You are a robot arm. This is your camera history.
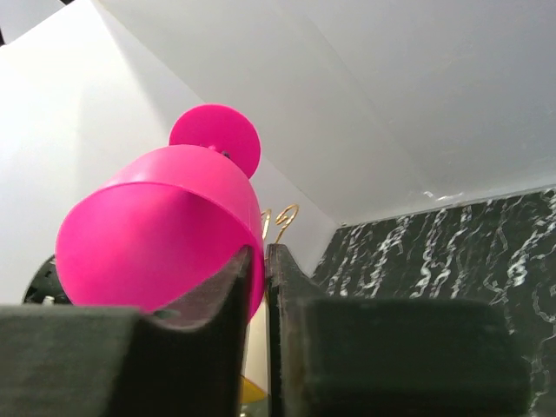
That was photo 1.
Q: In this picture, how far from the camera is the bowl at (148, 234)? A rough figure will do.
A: approx. 172 mm
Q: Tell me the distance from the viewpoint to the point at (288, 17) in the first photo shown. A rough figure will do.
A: approx. 653 mm
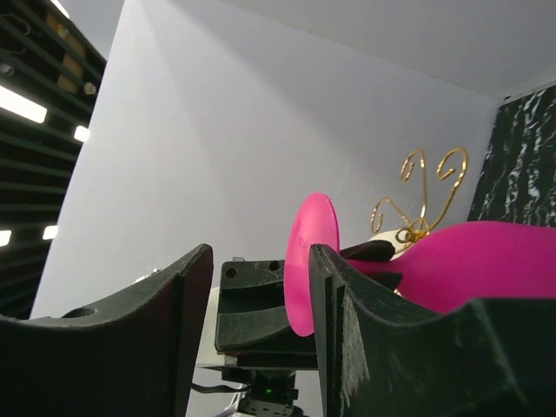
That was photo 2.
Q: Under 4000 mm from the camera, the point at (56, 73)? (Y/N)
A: Y
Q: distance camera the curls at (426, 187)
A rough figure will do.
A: approx. 860 mm
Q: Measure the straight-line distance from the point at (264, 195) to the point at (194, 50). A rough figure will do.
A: approx. 379 mm
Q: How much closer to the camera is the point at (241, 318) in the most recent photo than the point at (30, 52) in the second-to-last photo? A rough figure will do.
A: 551 mm
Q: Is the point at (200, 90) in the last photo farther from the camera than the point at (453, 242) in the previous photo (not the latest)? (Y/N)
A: Y
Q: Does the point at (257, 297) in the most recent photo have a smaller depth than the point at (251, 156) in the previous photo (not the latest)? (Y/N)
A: Y
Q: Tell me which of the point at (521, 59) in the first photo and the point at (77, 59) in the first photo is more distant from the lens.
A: the point at (77, 59) in the first photo
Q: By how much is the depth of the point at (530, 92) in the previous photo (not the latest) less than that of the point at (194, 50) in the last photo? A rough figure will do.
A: 275 mm
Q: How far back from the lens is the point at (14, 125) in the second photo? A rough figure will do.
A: approx. 2155 mm
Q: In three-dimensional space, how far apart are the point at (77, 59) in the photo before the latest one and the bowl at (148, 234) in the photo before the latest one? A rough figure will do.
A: approx. 862 mm
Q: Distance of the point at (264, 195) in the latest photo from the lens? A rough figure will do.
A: approx. 830 mm
